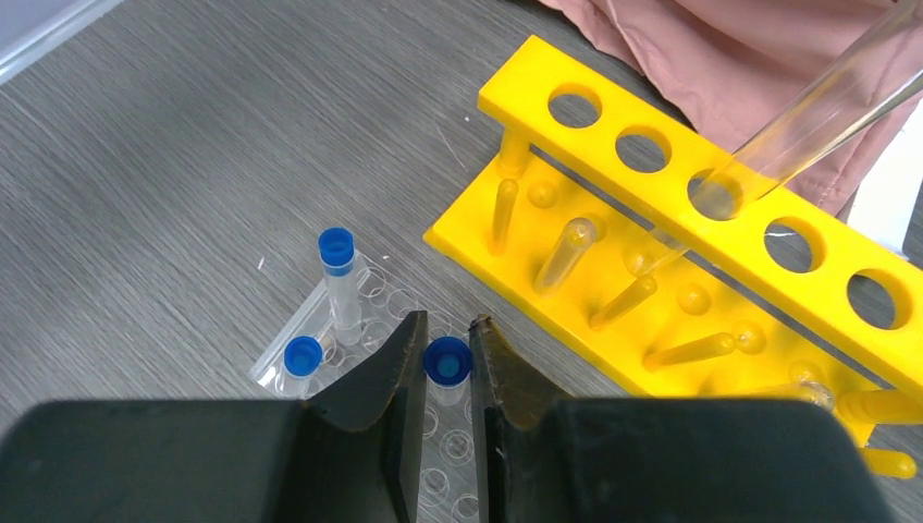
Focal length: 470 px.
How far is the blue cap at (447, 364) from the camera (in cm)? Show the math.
Physical span ≈ 1.4 cm
Edges: (447, 337), (447, 386)
Span in the image = 386 − 337 = 49 px
Depth = focal length × physical span / span in the image = 470 × 1.4 / 49 = 13.4 cm
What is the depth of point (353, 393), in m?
0.083
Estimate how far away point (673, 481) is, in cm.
3.1
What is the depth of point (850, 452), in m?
0.032
